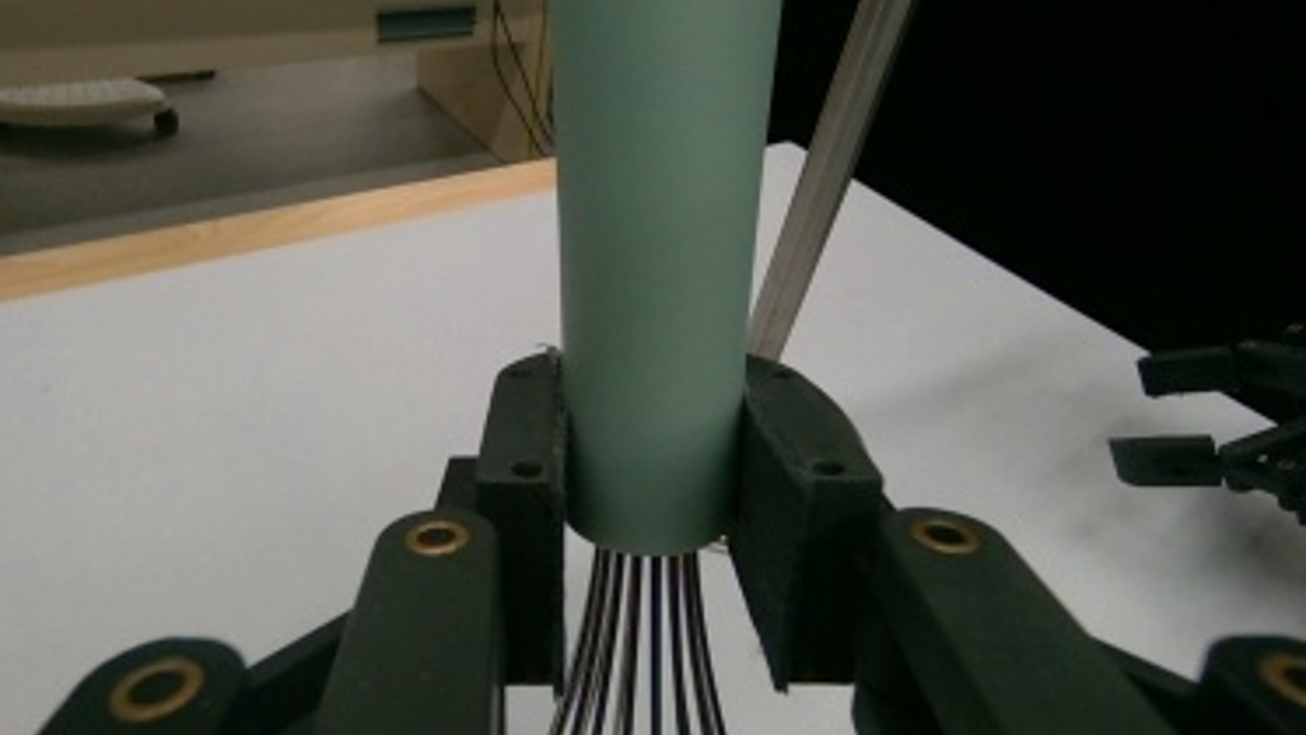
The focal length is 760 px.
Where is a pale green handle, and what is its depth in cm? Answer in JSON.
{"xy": [663, 15], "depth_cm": 7.3}
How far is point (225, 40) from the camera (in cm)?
131.4
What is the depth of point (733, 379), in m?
0.090
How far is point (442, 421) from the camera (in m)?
0.379
